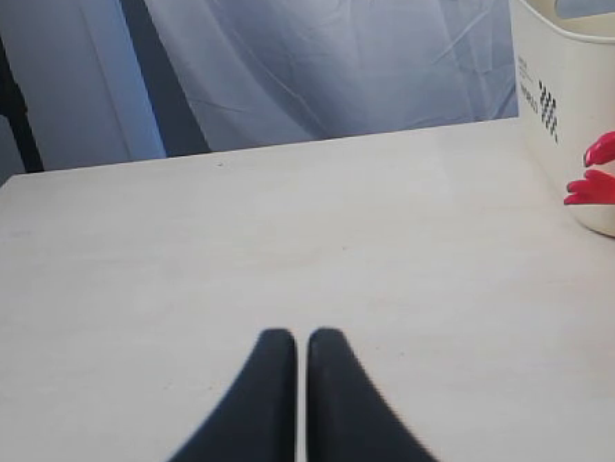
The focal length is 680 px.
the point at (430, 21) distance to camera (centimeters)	78.1
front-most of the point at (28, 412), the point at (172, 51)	point at (28, 412)
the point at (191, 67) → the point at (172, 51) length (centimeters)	3.3
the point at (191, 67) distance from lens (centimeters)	94.7
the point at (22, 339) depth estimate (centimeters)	48.1
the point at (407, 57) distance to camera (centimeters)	81.3
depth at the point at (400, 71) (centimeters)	82.6
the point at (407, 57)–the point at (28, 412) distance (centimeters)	58.4
